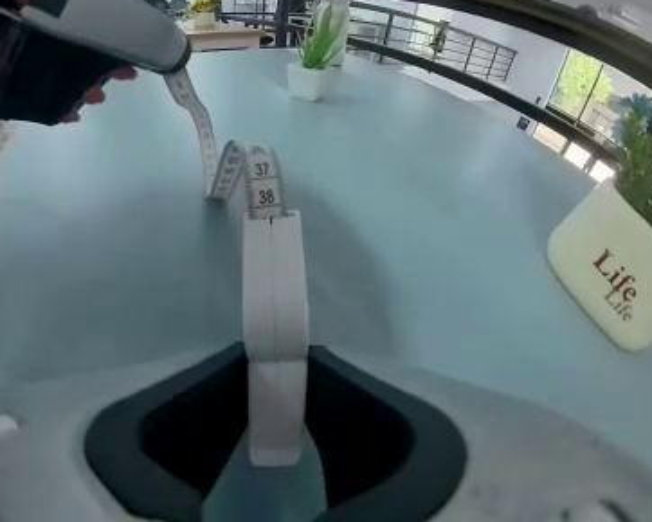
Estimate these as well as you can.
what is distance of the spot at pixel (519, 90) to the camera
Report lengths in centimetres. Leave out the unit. 450.0
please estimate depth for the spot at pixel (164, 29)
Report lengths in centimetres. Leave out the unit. 7.8
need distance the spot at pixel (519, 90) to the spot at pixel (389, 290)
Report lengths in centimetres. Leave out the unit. 683.2
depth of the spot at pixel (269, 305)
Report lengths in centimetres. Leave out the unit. 9.8
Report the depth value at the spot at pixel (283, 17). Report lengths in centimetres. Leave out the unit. 97.3
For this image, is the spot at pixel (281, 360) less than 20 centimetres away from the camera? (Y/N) Y
